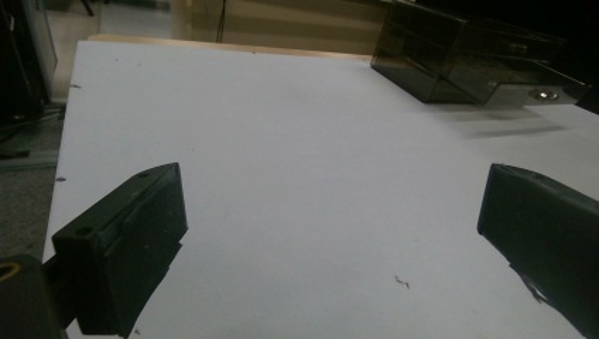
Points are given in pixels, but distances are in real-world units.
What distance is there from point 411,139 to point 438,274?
193 millimetres

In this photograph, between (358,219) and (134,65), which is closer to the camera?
(358,219)

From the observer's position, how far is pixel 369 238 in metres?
0.200

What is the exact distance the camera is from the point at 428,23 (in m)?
0.445

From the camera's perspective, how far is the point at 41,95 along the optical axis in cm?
135.1

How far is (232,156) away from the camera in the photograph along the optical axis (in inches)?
9.76

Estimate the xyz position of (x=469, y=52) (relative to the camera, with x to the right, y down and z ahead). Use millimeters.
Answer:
(241, -163, 426)

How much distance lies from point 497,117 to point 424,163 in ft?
0.973

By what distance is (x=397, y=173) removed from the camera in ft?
0.914

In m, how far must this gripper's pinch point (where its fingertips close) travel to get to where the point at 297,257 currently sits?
0.078

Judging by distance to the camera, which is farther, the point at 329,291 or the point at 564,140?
the point at 564,140

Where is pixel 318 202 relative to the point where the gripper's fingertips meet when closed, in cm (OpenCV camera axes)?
(0.4, 1.8, 10.8)

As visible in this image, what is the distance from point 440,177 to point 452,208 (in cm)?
4.6

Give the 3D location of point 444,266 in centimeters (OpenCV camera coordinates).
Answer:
(9.3, 6.2, 19.3)

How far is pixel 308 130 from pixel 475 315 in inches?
8.12

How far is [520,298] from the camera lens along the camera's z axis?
183 millimetres

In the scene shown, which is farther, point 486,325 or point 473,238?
point 473,238

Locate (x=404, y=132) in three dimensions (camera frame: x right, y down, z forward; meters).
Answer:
(0.126, -0.044, 0.362)

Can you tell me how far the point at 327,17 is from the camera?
0.988 meters

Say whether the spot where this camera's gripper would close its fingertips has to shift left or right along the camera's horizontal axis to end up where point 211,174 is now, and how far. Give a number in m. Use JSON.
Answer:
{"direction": "left", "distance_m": 0.074}

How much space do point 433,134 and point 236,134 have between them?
0.781 feet

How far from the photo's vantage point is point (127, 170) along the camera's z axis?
208 millimetres

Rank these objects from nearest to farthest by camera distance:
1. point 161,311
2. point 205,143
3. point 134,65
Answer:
1. point 161,311
2. point 205,143
3. point 134,65

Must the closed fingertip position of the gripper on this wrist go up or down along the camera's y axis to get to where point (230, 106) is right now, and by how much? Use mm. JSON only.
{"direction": "up", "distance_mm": 72}

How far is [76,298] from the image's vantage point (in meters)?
0.060

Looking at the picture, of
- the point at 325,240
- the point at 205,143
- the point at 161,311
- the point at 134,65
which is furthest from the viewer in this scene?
the point at 134,65

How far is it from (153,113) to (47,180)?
3.786 feet
